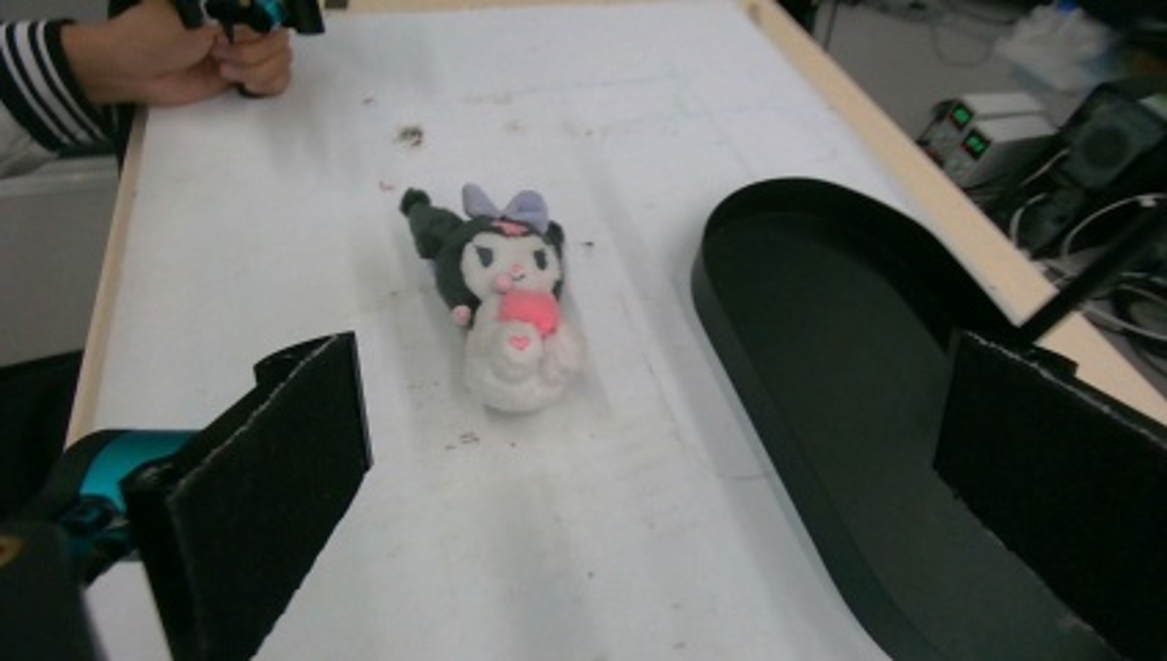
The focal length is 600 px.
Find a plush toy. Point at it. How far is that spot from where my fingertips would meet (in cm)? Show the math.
Where the fingertips would meet: at (630, 364), depth ≈ 11.2 cm
Plush toy: at (496, 252), depth ≈ 28.3 cm
Ahead = object depth - fingertip depth = 28.3 - 11.2 = 17.1 cm
Right of the fingertips ≈ -4.9 cm
Down from the fingertips ≈ -4.3 cm
Total distance = √(ahead² + right² + down²) = √(17.1² + (-4.9)² + (-4.3)²) = 18.3 cm
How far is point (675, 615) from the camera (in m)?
0.25
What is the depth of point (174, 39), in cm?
36.5
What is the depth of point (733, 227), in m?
0.38
